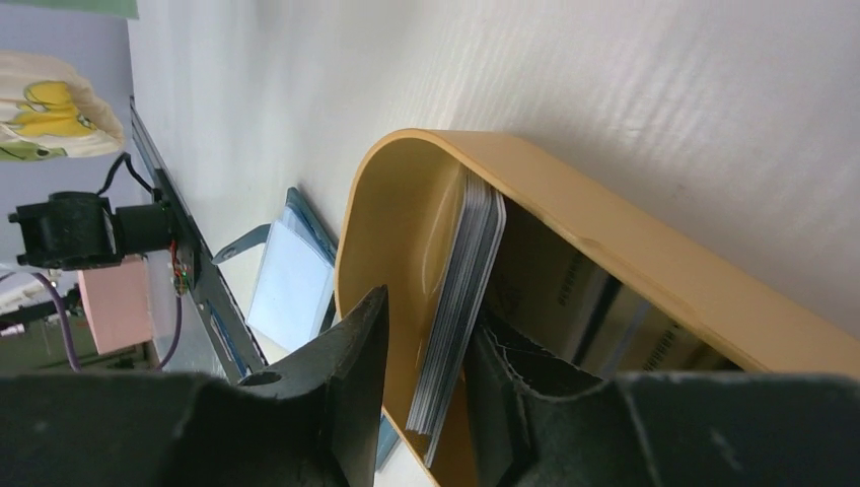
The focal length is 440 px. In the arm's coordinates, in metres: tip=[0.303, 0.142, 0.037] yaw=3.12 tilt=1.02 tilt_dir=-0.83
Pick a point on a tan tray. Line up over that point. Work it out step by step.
Tan tray: pixel (744, 319)
Spot straight below the gripper: (485, 276)
Offset right in the picture ≈ 0.090 m
Offset up in the picture ≈ 0.019 m (measured parallel to the ground, though from here the point appears below the landing spot)
Picture right, in the arm's axes = (cos(yaw), sin(yaw)) = (cos(3.12), sin(3.12)) = (-1.000, 0.022)
Picture up, in the arm's axes = (-sin(yaw), cos(yaw)) = (-0.022, -1.000)
Move = offset right · picture right + offset up · picture up = 0.090 · (-1.000, 0.022) + 0.019 · (-0.022, -1.000) = (-0.090, -0.017) m
Goal = tip + move = (0.303, 0.142) + (-0.090, -0.017) = (0.213, 0.125) m
Length of the move = √((-0.090)² + (-0.017)²) = 0.092 m
Already lined up (within 0.02 m)? 0.092 ≥ 0.02, so no
